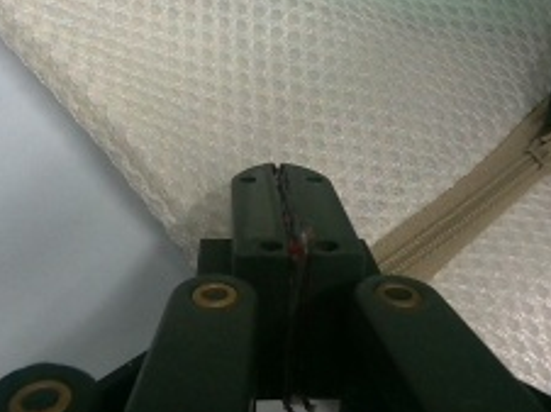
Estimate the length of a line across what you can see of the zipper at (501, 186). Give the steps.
Physical size ≈ 1.2 cm
Edges: (481, 162), (514, 201)
Size in pixels = √((514 - 481)² + (201 - 162)²) = 51 px
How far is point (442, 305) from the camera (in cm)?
6.8
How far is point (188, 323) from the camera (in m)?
0.065
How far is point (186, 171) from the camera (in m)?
0.115
